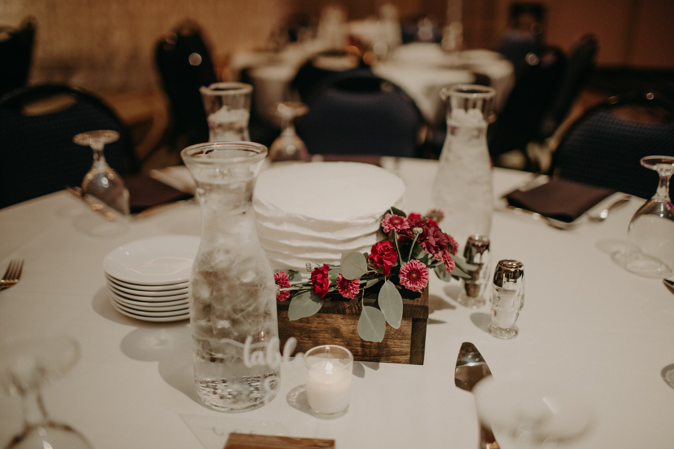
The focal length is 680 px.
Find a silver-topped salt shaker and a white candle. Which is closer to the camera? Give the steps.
Silver-topped salt shaker: at (507, 298), depth ≈ 80.0 cm
White candle: at (328, 378), depth ≈ 68.0 cm
Comparison: 68.0 < 80.0
Closer: white candle
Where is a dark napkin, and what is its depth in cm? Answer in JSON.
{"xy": [559, 199], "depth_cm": 113.9}
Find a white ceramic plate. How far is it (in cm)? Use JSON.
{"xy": [153, 260], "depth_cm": 89.8}
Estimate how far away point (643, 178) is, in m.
1.32
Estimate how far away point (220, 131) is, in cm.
109.9
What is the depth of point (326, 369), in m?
0.69
